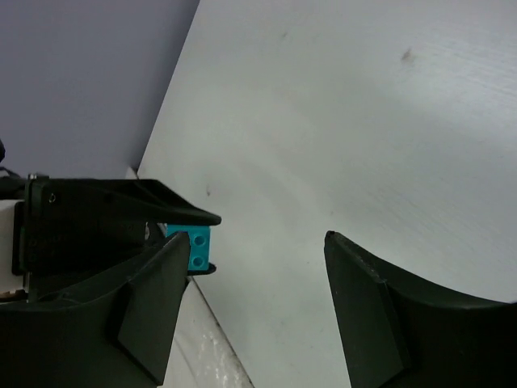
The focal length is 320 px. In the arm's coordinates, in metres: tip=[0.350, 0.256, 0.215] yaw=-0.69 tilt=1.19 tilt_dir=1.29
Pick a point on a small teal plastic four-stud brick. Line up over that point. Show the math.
Small teal plastic four-stud brick: at (198, 234)
Spot straight below the gripper: (419, 241)
Offset right in the picture ≈ -0.084 m
Offset up in the picture ≈ 0.004 m
Picture right, in the arm's axes = (cos(yaw), sin(yaw)) = (cos(-0.69), sin(-0.69)) = (0.771, -0.637)
Picture up, in the arm's axes = (-sin(yaw), cos(yaw)) = (0.637, 0.771)
Move = offset right * picture right + offset up * picture up = -0.084 * (0.771, -0.637) + 0.004 * (0.637, 0.771) = (-0.062, 0.057) m
Goal = tip + move = (0.350, 0.256) + (-0.062, 0.057) = (0.288, 0.313) m
Length of the move = sqrt((-0.062)^2 + 0.057^2) = 0.084 m
Lined up before moving (within 0.02 m)? 0.084 >= 0.02, so no
